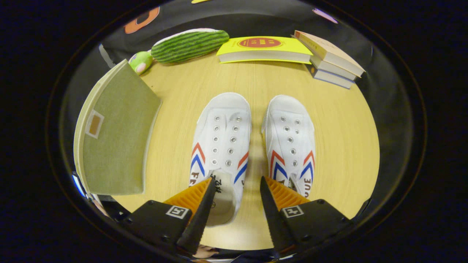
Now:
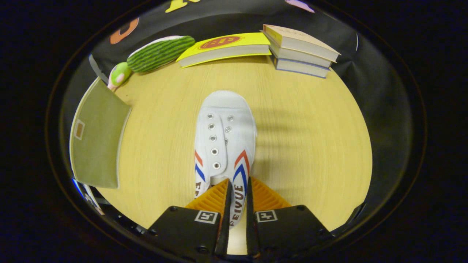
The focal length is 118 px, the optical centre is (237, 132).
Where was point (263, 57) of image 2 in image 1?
[301, 64]
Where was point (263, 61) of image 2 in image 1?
[301, 68]
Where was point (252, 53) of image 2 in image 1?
[293, 59]
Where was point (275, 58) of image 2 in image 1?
[313, 68]
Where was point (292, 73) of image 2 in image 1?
[324, 83]
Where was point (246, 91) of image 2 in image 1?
[295, 96]
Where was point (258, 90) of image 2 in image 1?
[304, 96]
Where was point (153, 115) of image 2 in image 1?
[200, 110]
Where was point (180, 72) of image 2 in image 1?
[218, 67]
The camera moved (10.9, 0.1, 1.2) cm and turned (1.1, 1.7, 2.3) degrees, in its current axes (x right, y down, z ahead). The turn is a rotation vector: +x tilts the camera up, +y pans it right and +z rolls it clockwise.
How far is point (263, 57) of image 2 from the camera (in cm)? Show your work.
Same point in image 1: (301, 64)
Lens distortion: too large to triangulate
Depth ≈ 30.1 cm
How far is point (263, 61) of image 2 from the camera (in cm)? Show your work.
Same point in image 1: (301, 68)
Lens distortion: too large to triangulate
Depth ≈ 29.0 cm
